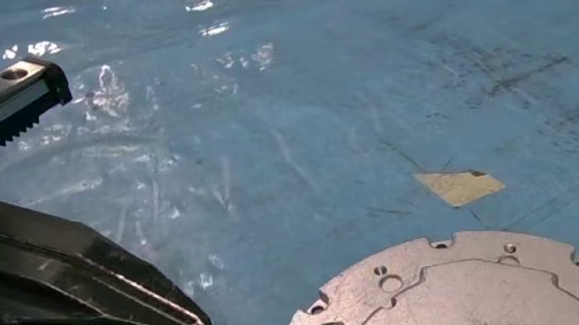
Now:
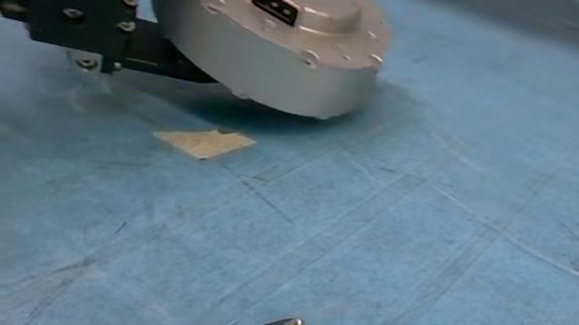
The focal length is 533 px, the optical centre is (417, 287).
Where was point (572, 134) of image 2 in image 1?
out of view
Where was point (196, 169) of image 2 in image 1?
[451, 219]
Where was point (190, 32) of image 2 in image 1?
moved
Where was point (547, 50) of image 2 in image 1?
out of view
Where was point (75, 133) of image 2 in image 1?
[352, 177]
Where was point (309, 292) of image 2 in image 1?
out of view
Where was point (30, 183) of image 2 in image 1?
[318, 231]
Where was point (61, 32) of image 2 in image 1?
moved
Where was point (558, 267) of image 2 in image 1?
out of view
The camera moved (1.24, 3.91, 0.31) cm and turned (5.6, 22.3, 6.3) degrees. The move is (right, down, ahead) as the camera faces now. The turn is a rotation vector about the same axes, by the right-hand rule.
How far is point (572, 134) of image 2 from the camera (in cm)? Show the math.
In image 1: out of view, so can't triangulate
Estimated depth ≈ 26.9 cm
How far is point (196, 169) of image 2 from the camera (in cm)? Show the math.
In image 1: (451, 219)
Lens distortion: small
With the camera's turn undone = (451, 219) rotated by (-5.6, -22.3, -6.3) degrees = (233, 278)
Disparity in y = 278 − 169 = 109 px
Pixels from centre = 278 − 287 = -9 px
Depth = (focal length × move down − pixels from centre × move ahead) / disparity = (533 × 3.91 − (-9) × 0.31) / 109 = (2084.03 − (-2.79)) / 109 = 2086.82 / 109 = 19.1 cm
